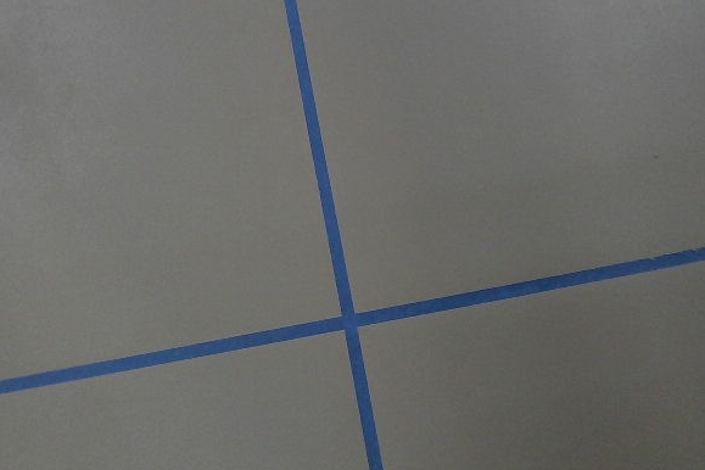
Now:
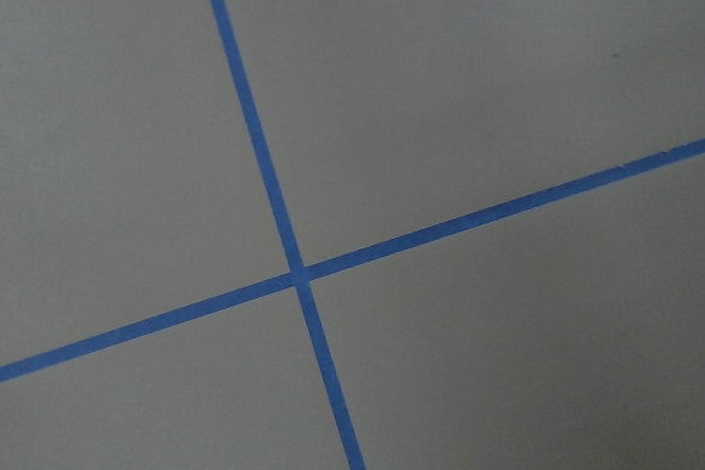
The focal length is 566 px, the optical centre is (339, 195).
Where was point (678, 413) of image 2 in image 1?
out of view
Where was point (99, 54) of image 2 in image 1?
[272, 72]
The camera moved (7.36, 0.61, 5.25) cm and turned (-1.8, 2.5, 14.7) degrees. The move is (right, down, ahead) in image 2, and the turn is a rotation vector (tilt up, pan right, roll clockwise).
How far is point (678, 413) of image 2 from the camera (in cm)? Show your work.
Same point in image 1: out of view, so can't triangulate
Depth by eye ≈ 37.7 cm
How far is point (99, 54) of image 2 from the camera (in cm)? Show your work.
Same point in image 1: (272, 72)
Lens distortion: small
Corrected for the turn = (272, 72) rotated by (1.8, -2.5, -14.7) degrees = (215, 77)
Shift in x = 215 - 99 = 116 px
Pixels from centre = 215 - 339 = -124 px
Depth = (focal length * move right - pixels from centre * move ahead) / shift = (566 * 7.36 - (-124) * 5.25) / 116 = (4165.76 - (-651)) / 116 = 4816.76 / 116 = 41.5 cm
